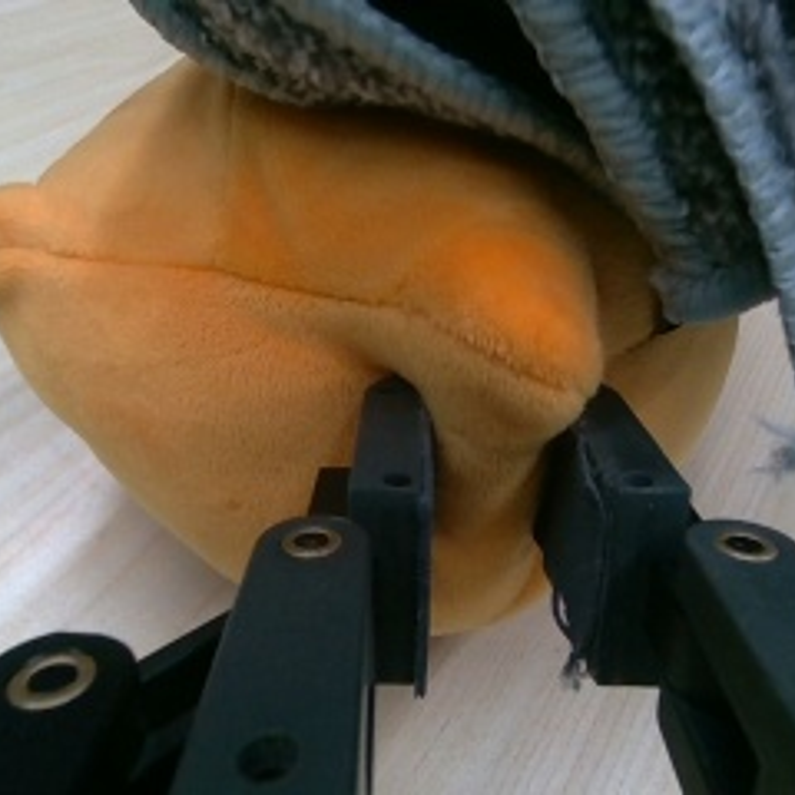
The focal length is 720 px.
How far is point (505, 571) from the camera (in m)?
0.101
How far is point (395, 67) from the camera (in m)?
0.092
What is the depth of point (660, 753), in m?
0.152
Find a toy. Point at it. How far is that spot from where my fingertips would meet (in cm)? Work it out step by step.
Where the fingertips would meet: at (485, 445), depth ≈ 11.4 cm
Toy: at (269, 313), depth ≈ 9.5 cm
Ahead = object depth - fingertip depth = 9.5 - 11.4 = -1.9 cm
Right of the fingertips ≈ -3.0 cm
Down from the fingertips ≈ -1.9 cm
Total distance = sqrt(ahead^2 + right^2 + down^2) = sqrt((-1.9)^2 + (-3.0)^2 + (-1.9)^2) = 4.0 cm
